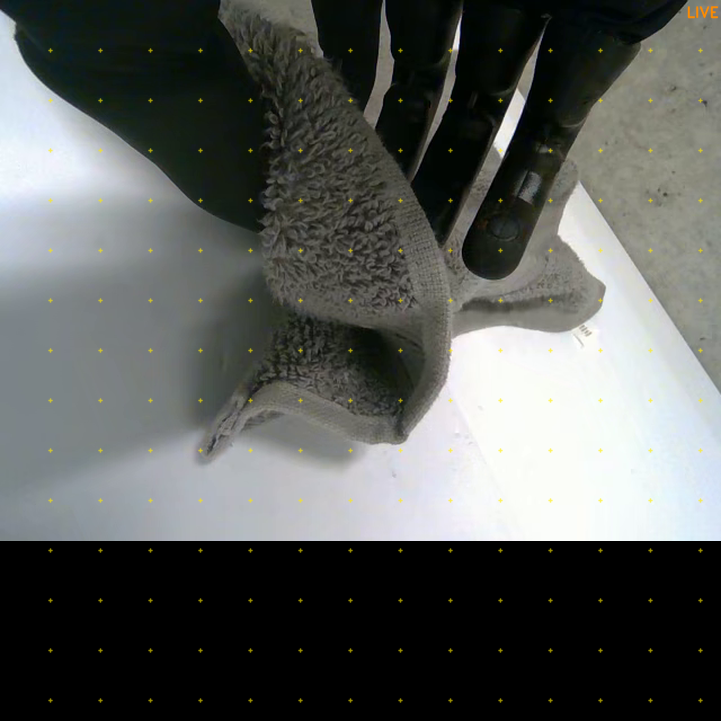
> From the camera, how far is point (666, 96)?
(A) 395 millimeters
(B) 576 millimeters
B
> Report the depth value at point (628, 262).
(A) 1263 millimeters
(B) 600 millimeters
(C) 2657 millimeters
B
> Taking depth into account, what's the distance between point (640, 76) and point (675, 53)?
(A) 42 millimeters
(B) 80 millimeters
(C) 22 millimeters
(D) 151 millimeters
A
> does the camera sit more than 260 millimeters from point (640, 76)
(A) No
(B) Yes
B
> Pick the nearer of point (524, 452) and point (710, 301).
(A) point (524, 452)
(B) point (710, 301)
A
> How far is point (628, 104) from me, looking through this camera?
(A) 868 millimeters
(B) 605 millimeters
B
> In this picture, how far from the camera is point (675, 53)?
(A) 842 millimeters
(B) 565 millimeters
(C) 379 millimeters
B
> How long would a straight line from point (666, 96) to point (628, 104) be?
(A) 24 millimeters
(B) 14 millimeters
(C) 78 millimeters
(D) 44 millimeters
D
